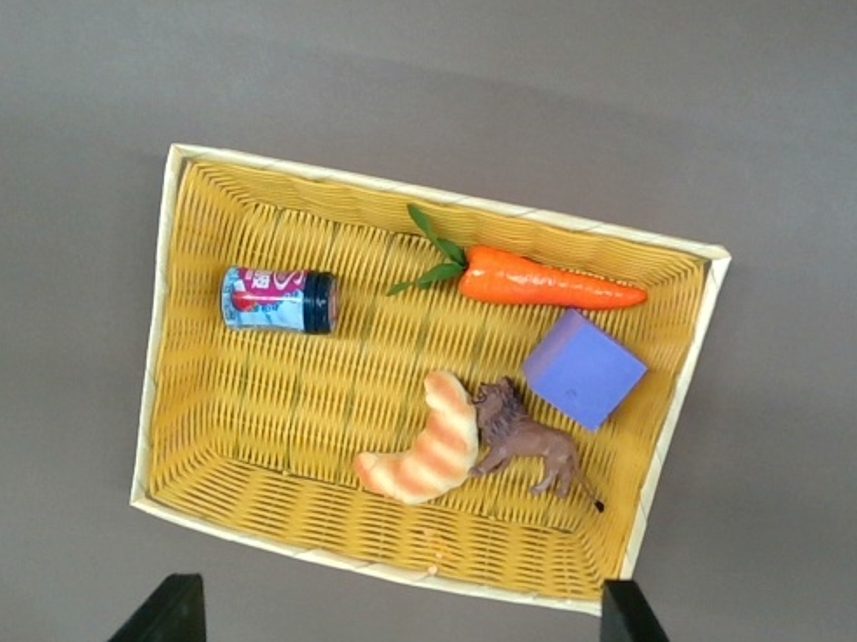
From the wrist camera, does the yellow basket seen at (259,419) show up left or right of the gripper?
Left.
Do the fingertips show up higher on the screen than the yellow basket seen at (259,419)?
No.
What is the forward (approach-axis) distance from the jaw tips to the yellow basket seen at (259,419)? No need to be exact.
40 centimeters.
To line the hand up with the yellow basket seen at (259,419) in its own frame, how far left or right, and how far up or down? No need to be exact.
Left by 15 centimeters, down by 5 centimeters.
